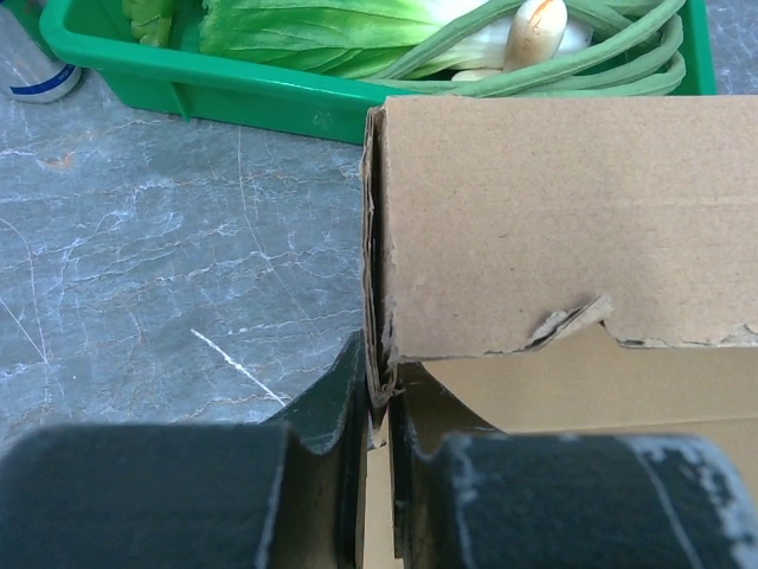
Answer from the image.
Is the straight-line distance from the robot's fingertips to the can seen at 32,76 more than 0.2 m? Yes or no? Yes
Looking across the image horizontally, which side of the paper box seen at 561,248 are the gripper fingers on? Left
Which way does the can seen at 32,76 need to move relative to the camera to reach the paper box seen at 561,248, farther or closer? Closer
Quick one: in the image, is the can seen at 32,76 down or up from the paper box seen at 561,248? Up
